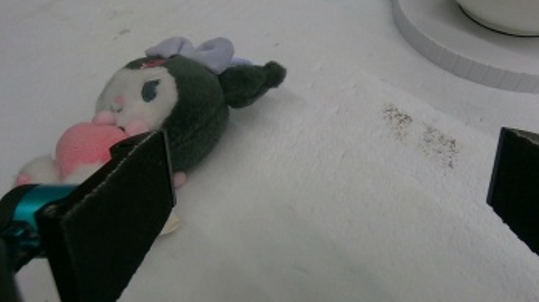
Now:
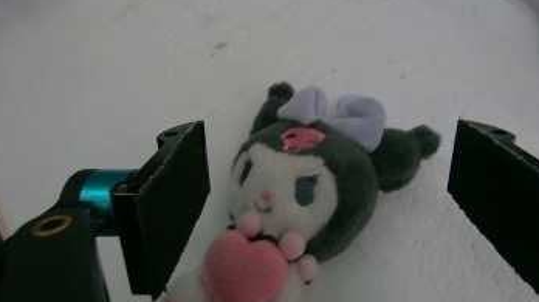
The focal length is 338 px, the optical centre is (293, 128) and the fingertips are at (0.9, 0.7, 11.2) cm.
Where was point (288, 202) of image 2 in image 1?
[135, 100]
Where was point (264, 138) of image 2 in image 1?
[127, 65]
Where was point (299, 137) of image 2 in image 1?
[156, 62]
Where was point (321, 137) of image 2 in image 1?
[173, 60]
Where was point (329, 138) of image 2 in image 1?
[178, 59]
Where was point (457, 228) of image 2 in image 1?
[307, 144]
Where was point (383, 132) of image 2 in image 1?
[231, 60]
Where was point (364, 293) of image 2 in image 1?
[224, 196]
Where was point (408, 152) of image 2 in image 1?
[252, 75]
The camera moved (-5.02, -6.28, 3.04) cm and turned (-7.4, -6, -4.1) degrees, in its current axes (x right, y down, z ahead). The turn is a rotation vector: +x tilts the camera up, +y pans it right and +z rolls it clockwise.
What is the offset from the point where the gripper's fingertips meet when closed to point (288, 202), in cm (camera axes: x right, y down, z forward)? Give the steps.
Match in image 1: (135, 100)
Lens distortion: small
Without the rotation = (135, 100) rotated by (7.4, 6, 4.1) degrees = (177, 48)
Disparity in y = 48 - 202 = -154 px
Pixels from centre = 48 - 128 = -80 px
Depth = (focal length × move down - pixels from centre × move ahead) / disparity = (338 × (-6.28) - (-80) × 3.04) / (-154) = (-2122.64 - (-243.2)) / (-154) = -1879.44 / (-154) = 12.2 cm
Right of the camera = (x - centre x) × depth / focal length = (288 - 293) × 12.2 / 338 = -0.2 cm
Down from the camera = (y - centre y) × depth / focal length = (202 - 128) × 12.2 / 338 = 2.7 cm
Offset = (right, down, depth) - fingertips = (-0.2, 2.7, 12.2) - (0.9, 0.7, 11.2) = (-1.1, 2.0, 1.0) cm
Between the fingers? no
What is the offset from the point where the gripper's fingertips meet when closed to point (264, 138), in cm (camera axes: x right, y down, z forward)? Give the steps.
Match in image 1: (127, 65)
Lens distortion: small
Without the rotation = (127, 65) rotated by (7.4, 6, 4.1) degrees = (170, 12)
Disparity in y = 12 - 138 = -126 px
Pixels from centre = 12 - 128 = -116 px
Depth = (focal length × move down - pixels from centre × move ahead) / disparity = (338 × (-6.28) - (-116) × 3.04) / (-126) = (-2122.64 - (-352.64)) / (-126) = -1770 / (-126) = 14.0 cm
Right of the camera = (x - centre x) × depth / focal length = (264 - 293) × 14.0 / 338 = -1.2 cm
Down from the camera = (y - centre y) × depth / focal length = (138 - 128) × 14.0 / 338 = 0.4 cm
Offset = (right, down, depth) - fingertips = (-1.2, 0.4, 14.0) - (0.9, 0.7, 11.2) = (-2.1, -0.3, 2.8) cm
Between the fingers? no
